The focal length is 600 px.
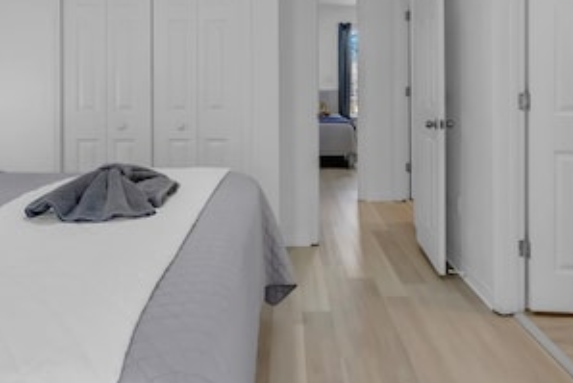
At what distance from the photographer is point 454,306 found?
3.29 meters

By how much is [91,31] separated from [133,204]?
93.7 inches

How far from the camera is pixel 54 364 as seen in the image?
104cm

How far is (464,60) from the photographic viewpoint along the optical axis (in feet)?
11.7

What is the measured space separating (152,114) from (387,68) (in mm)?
3143

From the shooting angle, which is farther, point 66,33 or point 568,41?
point 66,33

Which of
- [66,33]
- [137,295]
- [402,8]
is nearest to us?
[137,295]

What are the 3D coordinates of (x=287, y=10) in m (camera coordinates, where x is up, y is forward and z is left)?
(1.31, 4.19, -0.01)

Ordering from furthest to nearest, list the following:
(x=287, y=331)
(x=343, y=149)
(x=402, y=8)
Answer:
(x=343, y=149), (x=402, y=8), (x=287, y=331)

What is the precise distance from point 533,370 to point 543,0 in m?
1.77

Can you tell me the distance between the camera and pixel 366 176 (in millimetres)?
6395

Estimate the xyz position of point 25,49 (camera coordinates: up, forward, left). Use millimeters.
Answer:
(955, 3902, 1733)

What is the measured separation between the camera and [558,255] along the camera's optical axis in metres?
3.14

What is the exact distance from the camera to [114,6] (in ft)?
12.8

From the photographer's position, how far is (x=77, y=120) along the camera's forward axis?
4000 mm

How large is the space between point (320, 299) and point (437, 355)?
0.84 metres

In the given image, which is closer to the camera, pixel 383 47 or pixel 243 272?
pixel 243 272

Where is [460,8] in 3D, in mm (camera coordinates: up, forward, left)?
(1151, 3625, -1094)

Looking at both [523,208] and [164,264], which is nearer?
[164,264]

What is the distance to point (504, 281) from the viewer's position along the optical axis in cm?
318

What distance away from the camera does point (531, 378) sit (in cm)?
251

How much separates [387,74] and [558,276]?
3.57m

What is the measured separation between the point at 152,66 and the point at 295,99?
1.05 m
